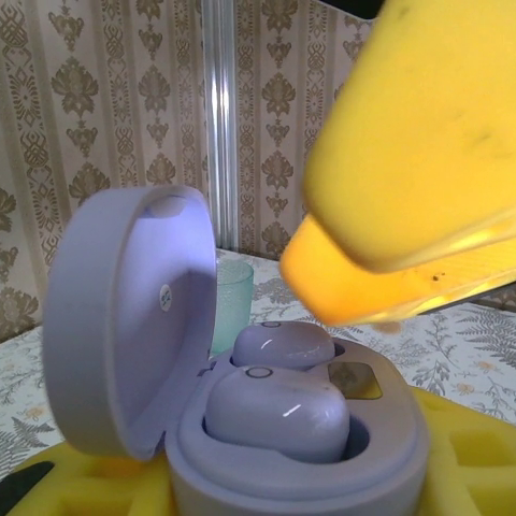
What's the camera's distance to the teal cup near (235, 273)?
It's about 49.9 centimetres away.
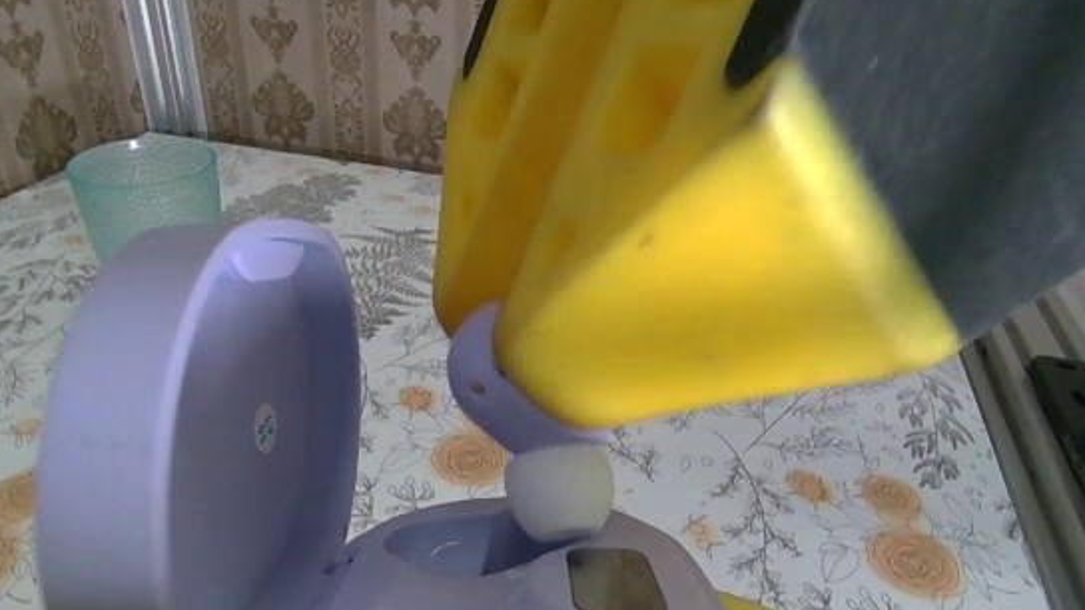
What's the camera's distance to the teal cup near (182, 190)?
It's about 41.0 centimetres away.
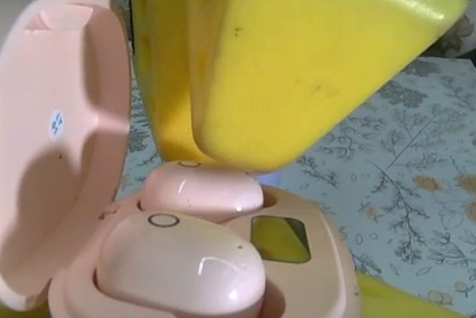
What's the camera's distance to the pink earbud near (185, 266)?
It's about 5.7 centimetres away.
